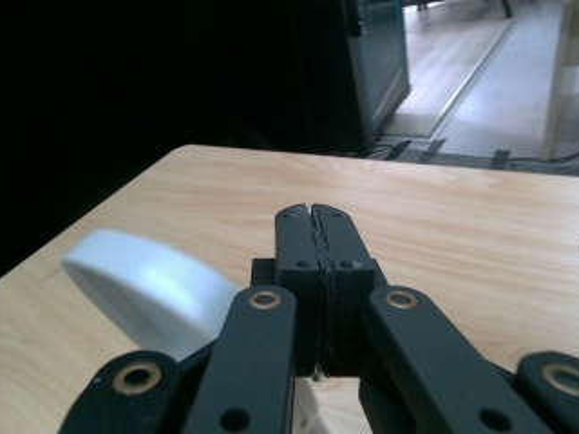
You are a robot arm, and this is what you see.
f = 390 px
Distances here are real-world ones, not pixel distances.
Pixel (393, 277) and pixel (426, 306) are nine inches apart.
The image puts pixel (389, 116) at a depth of seventy-two inches.
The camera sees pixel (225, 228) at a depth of sixteen inches.
